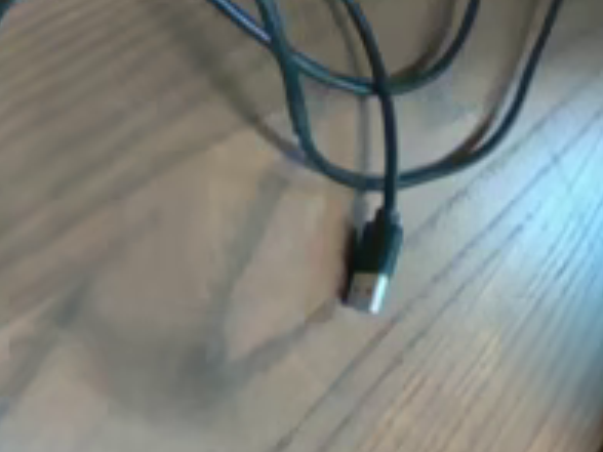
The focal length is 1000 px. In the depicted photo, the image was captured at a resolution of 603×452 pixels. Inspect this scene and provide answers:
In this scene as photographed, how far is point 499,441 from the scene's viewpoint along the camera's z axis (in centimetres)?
37.3

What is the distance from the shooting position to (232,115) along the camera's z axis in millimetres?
309

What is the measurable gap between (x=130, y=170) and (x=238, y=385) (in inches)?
2.79

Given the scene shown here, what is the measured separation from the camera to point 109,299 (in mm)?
273

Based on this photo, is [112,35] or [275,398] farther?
[275,398]

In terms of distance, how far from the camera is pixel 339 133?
339mm

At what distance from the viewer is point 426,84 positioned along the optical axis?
0.370 meters

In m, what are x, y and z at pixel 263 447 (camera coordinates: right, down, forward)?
(-0.011, 0.065, 0.301)

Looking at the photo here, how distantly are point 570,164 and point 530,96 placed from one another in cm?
3.6

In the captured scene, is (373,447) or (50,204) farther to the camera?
(373,447)

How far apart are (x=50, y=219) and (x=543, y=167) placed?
226 millimetres

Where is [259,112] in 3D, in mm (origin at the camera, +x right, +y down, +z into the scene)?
(-13, -36, 317)

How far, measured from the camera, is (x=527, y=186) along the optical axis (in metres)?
0.406

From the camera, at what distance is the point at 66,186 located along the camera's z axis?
269mm

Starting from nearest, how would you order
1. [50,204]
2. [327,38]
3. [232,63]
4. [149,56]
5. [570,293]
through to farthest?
[50,204], [149,56], [232,63], [327,38], [570,293]

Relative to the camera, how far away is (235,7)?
31.2 cm

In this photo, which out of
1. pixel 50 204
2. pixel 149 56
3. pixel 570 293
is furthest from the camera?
pixel 570 293

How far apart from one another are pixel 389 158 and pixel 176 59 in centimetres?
8.4

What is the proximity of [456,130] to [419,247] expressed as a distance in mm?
52

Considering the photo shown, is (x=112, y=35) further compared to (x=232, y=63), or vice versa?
(x=232, y=63)

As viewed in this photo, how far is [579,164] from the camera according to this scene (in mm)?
433

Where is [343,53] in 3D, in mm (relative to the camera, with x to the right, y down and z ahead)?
(15, -60, 345)

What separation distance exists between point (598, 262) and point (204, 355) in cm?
21.3
